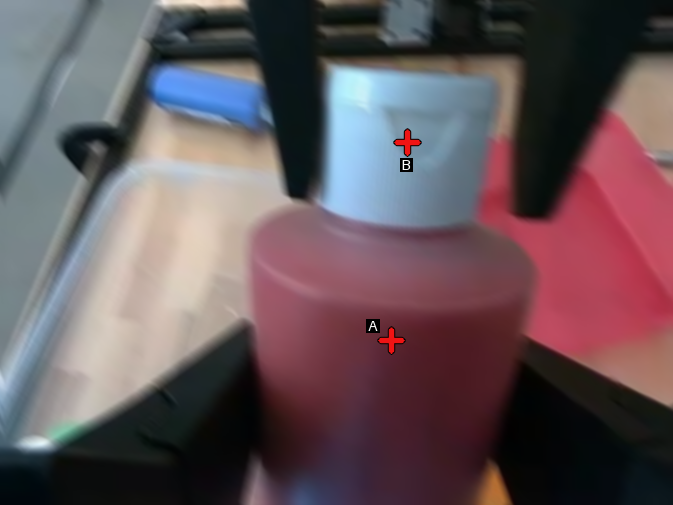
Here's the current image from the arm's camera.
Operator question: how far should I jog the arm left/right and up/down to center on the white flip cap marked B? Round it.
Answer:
Getting the TCP in line with the white flip cap marked B takes 0.00 meters right and 0.04 meters up.
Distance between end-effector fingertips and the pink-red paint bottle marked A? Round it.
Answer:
The gap between the jaw tips and the pink-red paint bottle marked A is about 0.04 meters.
